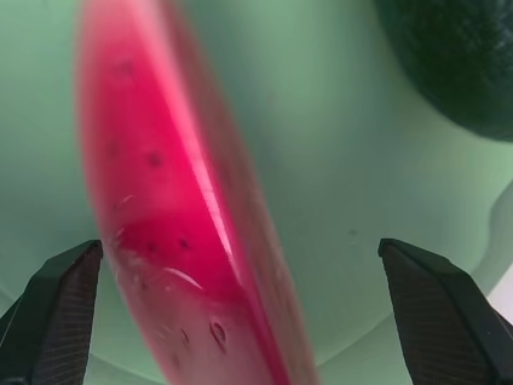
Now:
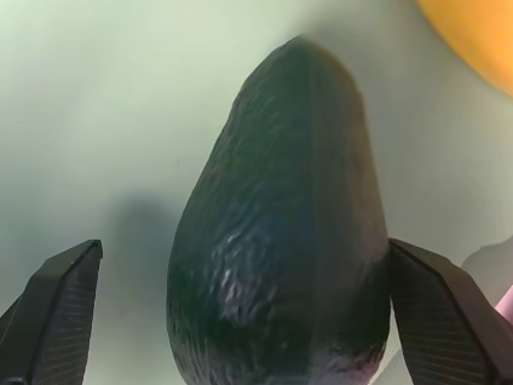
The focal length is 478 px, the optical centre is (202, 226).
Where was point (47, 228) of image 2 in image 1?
[226, 22]
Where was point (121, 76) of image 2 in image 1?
out of view
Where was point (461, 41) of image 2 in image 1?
out of view
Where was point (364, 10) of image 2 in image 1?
out of view
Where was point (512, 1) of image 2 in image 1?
out of view
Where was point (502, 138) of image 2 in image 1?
out of view
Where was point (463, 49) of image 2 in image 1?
out of view
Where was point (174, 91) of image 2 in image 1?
out of view
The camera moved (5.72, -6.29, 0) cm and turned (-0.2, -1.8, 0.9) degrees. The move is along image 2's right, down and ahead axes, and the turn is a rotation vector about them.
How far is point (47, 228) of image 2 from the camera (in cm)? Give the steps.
Match in image 1: (226, 22)
Lens distortion: small
With the camera's turn undone = (226, 22) rotated by (0.2, 1.8, -0.9) degrees = (238, 19)
Shift in y = 19 - 228 = -209 px
Pixels from centre = 19 - 226 = -207 px
Depth = (focal length * move down - pixels from centre * move ahead) / shift = (478 * (-6.29) - (-207) * 0) / (-209) = (-3006.62 - 0) / (-209) = -3006.62 / (-209) = 14.4 cm
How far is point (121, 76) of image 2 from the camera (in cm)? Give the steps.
Match in image 1: out of view, so can't triangulate
Estimated depth ≈ 14.0 cm
